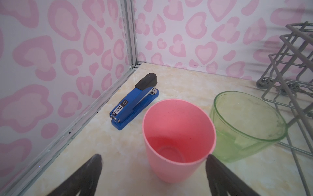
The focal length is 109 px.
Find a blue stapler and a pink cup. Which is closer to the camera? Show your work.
Blue stapler: at (133, 101), depth ≈ 24.3 cm
Pink cup: at (178, 136), depth ≈ 18.6 cm
Depths: 18.6 < 24.3
Closer to the camera: pink cup
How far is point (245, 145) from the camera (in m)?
0.135
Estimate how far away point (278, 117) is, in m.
0.146
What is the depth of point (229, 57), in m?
0.381
